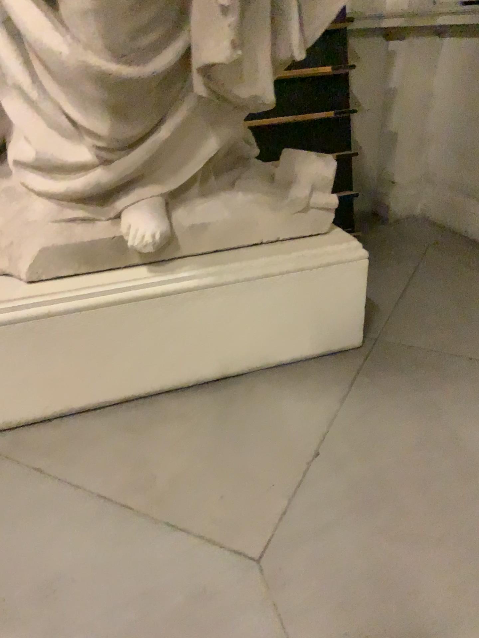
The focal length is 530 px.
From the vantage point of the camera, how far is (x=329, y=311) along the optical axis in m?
2.21

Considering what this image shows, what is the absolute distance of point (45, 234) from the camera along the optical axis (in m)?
1.92

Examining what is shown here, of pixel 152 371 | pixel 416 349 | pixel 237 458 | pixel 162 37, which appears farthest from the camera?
pixel 416 349

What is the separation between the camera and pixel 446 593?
132 centimetres

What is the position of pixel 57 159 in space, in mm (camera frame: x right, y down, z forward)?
(-646, -545, 1892)

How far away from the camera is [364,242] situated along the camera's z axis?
3.51 m

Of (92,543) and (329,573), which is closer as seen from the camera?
(329,573)

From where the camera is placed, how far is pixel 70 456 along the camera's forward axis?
1.83 meters

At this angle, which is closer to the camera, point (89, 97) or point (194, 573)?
point (194, 573)

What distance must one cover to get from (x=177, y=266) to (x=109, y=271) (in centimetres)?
25

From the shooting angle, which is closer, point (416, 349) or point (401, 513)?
point (401, 513)

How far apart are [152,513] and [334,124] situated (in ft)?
8.72

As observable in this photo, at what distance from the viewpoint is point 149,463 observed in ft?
5.84

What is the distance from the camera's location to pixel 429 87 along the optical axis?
3369 millimetres

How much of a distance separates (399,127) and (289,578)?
3.10 metres

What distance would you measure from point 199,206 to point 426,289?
142 centimetres

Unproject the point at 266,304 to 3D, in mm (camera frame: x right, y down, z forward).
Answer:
(113, -32, 2107)

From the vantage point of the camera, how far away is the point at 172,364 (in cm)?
209

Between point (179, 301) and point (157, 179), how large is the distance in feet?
1.47

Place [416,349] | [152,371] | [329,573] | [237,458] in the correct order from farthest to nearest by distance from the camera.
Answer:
[416,349], [152,371], [237,458], [329,573]

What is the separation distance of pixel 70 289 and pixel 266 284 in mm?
733

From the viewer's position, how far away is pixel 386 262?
3.18 m

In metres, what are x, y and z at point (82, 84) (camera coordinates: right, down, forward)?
(-0.46, -0.67, 1.55)
